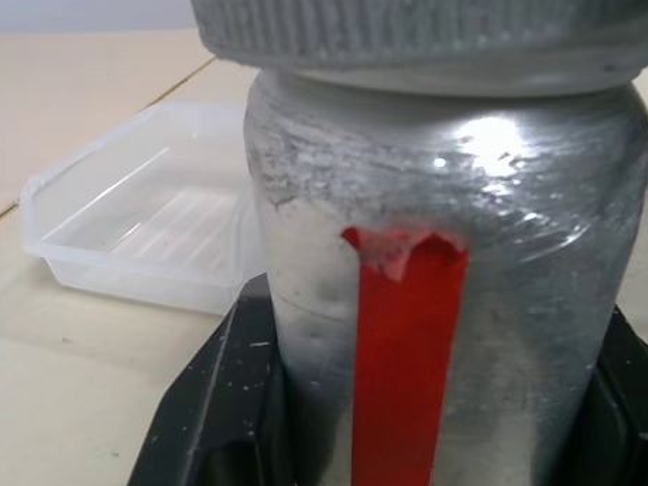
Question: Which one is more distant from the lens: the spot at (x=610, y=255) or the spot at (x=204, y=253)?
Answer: spot at (x=204, y=253)

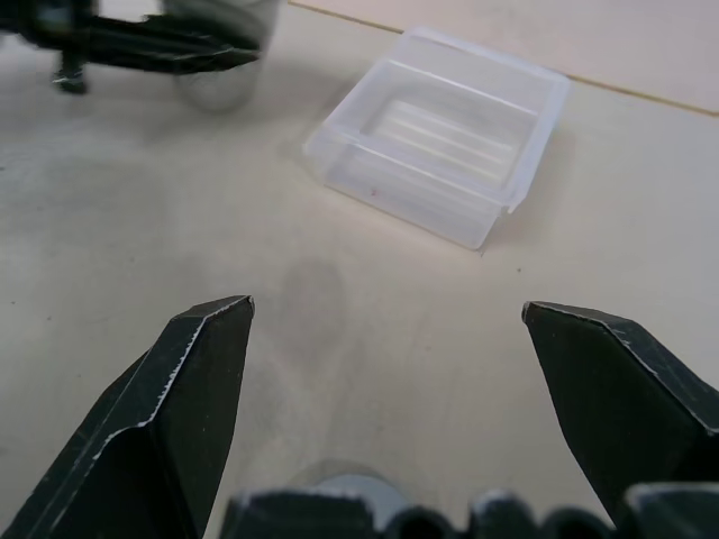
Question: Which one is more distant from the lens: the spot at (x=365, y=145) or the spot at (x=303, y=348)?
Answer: spot at (x=365, y=145)

